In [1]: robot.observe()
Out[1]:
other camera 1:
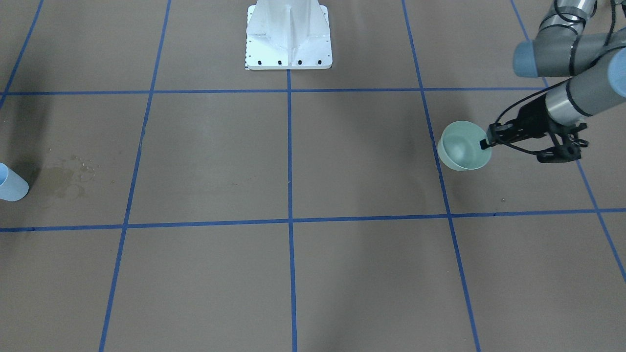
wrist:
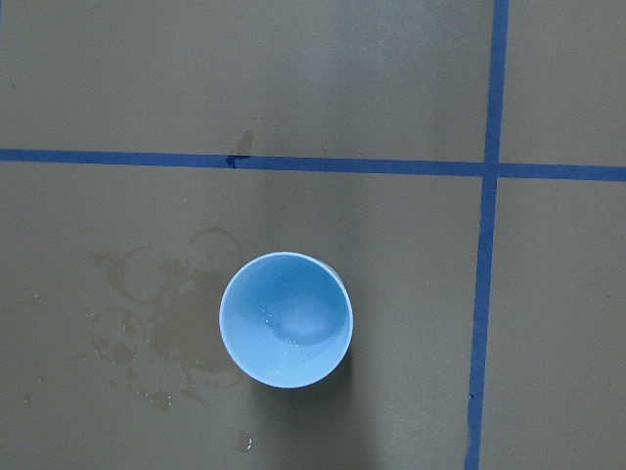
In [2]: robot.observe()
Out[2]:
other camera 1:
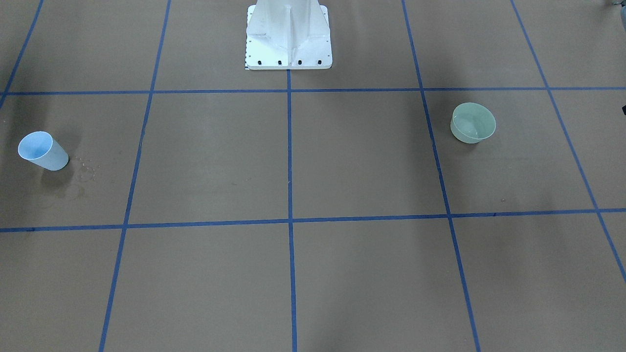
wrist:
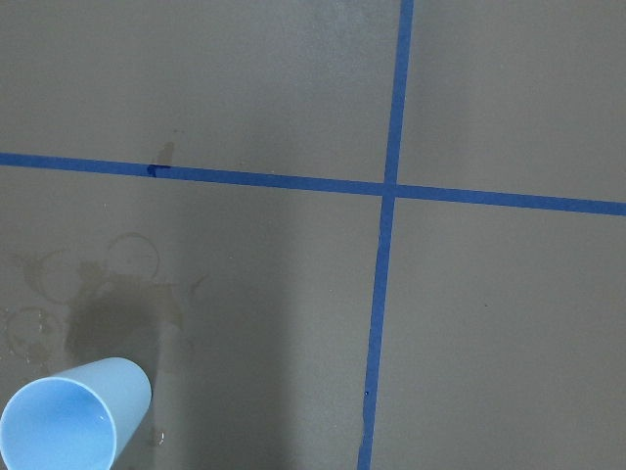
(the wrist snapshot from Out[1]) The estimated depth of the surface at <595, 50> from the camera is 12 in.
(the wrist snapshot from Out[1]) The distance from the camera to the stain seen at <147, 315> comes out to 14 in.
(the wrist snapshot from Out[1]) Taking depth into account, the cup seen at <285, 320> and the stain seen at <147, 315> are 4 in apart.
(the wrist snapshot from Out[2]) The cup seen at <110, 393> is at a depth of 12 in.
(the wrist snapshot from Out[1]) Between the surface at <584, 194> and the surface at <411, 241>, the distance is 5 in.
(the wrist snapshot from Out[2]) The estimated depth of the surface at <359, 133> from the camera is 14 in.
